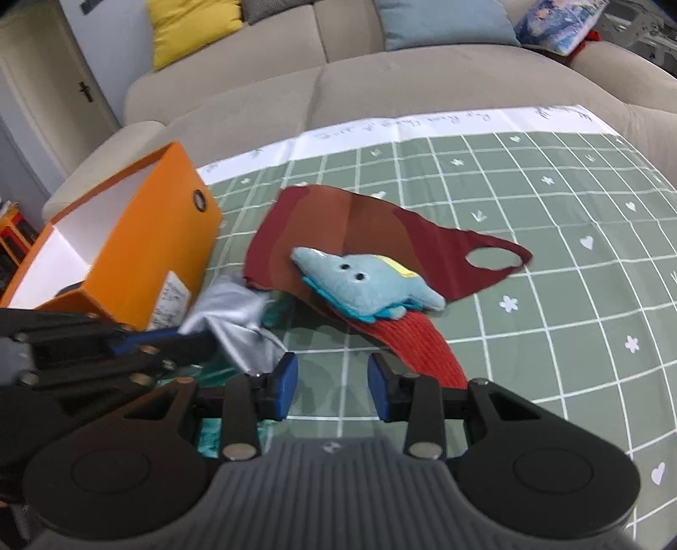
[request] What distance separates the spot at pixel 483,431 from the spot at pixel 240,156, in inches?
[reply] My estimate is 20.8 inches.
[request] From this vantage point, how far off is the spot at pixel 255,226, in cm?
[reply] Looks like 33.1 centimeters.
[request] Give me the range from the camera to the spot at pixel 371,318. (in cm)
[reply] Maybe 17.8 centimeters.
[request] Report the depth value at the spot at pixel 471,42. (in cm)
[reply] Approximately 65.9 centimeters.
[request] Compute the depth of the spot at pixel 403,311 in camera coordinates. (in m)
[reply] 0.185 meters, roughly.
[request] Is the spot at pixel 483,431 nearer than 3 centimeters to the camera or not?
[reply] No.
